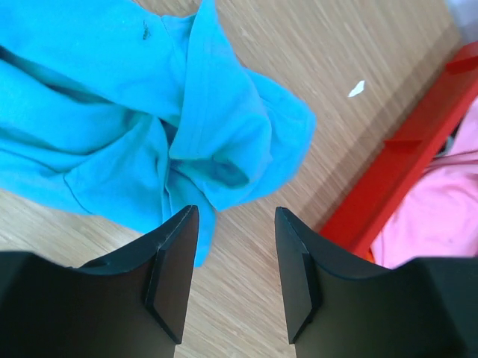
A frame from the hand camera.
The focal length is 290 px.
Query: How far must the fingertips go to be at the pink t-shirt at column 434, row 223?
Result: 31.8 centimeters
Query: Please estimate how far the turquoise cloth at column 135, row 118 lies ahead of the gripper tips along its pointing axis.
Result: 10.3 centimeters
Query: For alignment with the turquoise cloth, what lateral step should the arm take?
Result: left by 8.1 centimeters
